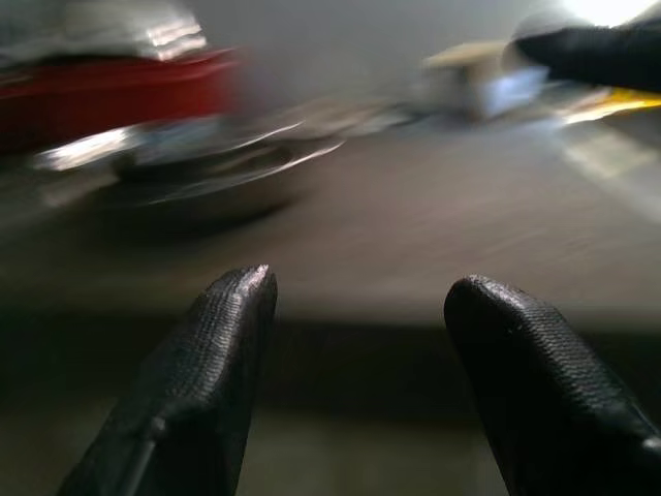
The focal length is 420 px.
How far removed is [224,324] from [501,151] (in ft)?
1.234

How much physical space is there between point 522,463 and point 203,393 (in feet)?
0.169

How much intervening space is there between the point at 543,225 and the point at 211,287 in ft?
0.698

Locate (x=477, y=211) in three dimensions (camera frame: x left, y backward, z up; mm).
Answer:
(-92, -269, 24)

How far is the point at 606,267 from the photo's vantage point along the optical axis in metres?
0.192

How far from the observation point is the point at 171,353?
0.064 meters

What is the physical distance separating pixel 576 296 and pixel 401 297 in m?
0.073

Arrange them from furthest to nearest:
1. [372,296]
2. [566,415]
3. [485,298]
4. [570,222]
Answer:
[570,222] > [372,296] > [485,298] > [566,415]

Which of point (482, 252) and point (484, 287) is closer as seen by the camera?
point (484, 287)

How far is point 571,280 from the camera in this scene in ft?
0.609

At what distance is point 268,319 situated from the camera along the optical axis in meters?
0.093

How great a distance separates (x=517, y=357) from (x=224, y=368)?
48 mm

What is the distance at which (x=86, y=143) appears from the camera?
1.102ft

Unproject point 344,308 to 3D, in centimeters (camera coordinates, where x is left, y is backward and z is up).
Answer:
(-0.5, -19.1, -2.7)

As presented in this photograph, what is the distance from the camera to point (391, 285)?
203 mm

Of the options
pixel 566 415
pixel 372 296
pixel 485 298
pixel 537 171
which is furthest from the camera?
pixel 537 171

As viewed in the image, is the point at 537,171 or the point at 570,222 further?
the point at 537,171

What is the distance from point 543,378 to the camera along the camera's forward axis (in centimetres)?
6.3

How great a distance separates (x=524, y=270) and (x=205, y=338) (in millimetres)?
173

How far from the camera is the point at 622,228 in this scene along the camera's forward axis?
0.223 metres

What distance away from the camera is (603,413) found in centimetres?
5.6

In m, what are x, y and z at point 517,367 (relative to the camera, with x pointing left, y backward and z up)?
(-0.031, -0.070, -0.020)

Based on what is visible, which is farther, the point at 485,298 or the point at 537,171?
the point at 537,171
